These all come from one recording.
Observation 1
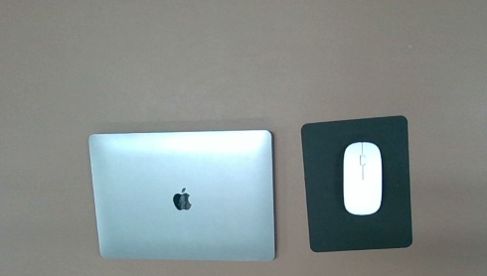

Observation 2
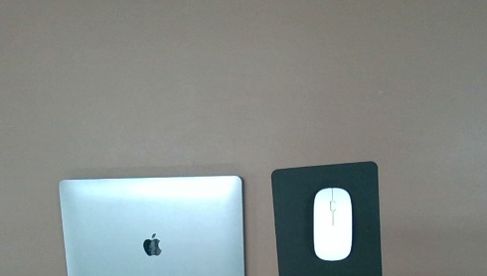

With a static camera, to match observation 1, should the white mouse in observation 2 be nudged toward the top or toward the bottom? toward the top
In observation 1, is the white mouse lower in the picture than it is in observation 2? no
